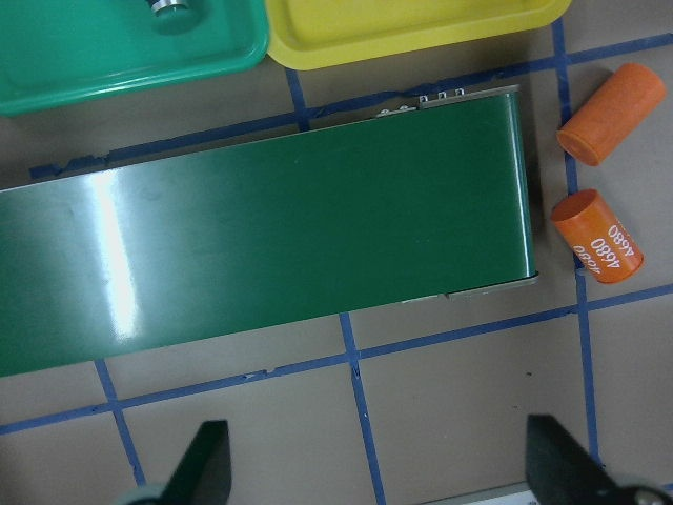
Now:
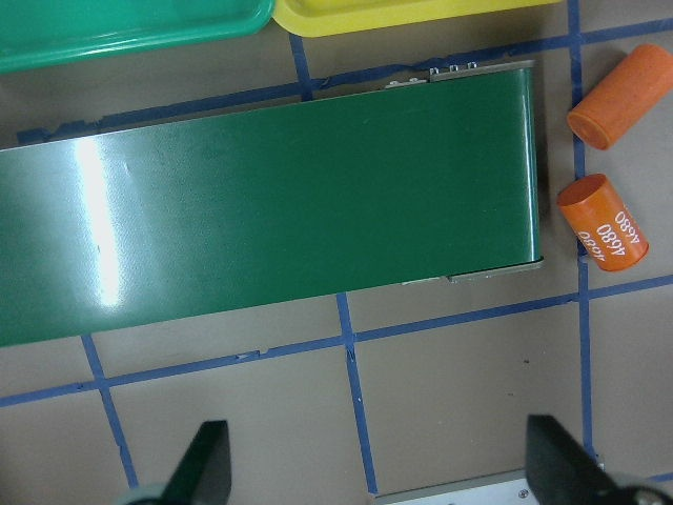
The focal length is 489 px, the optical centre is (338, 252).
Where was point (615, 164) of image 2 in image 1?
[607, 179]
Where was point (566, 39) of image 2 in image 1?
[552, 60]
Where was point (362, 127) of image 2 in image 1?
[356, 154]
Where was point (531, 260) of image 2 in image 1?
[526, 276]
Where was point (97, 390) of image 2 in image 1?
[110, 412]
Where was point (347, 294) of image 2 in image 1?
[349, 313]
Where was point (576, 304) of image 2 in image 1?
[576, 316]
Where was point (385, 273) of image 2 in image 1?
[384, 292]
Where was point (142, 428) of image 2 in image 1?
[155, 449]
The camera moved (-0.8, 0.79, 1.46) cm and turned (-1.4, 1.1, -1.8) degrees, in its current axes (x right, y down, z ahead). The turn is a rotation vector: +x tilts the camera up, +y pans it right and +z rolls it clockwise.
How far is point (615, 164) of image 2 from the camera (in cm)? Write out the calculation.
Same point in image 1: (607, 179)
Lens distortion: small
Without the rotation = (607, 179) rotated by (1.4, -1.1, 1.8) degrees = (598, 176)
Parallax in x = 598 - 615 = -17 px
Pixels from centre = 598 - 338 = 260 px
Depth = (focal length * move right - pixels from centre * move ahead) / parallax = (489 * (-0.8) - 260 * 1.46) / (-17) = (-391.2 - 379.6) / (-17) = -770.8 / (-17) = 45.3 cm
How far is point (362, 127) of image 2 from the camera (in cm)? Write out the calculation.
Same point in image 1: (356, 154)
Lens distortion: small
Without the rotation = (356, 154) rotated by (1.4, -1.1, 1.8) degrees = (350, 142)
Parallax in y = 142 - 127 = 15 px
Pixels from centre = 142 - 252 = -110 px
Depth = (focal length * move down - pixels from centre * move ahead) / parallax = (489 * 0.79 - (-110) * 1.46) / 15 = (386.31 - (-160.6)) / 15 = 546.91 / 15 = 36.5 cm
